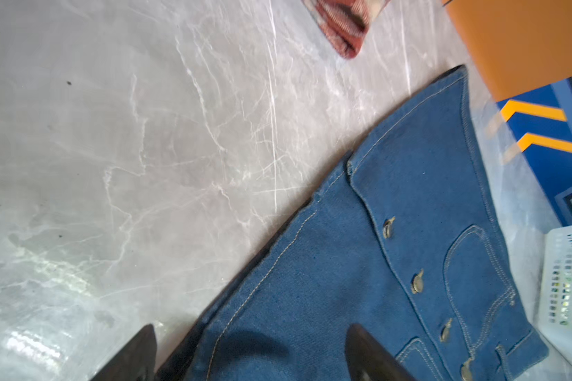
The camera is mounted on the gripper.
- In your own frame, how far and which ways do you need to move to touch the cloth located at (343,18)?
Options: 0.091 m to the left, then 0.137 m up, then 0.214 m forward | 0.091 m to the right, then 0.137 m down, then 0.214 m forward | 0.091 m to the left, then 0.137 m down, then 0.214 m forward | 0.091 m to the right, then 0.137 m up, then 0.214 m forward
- 0.091 m to the right, then 0.137 m up, then 0.214 m forward
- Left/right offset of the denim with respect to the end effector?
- 0.005 m to the right.
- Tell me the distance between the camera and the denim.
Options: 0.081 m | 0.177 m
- 0.177 m
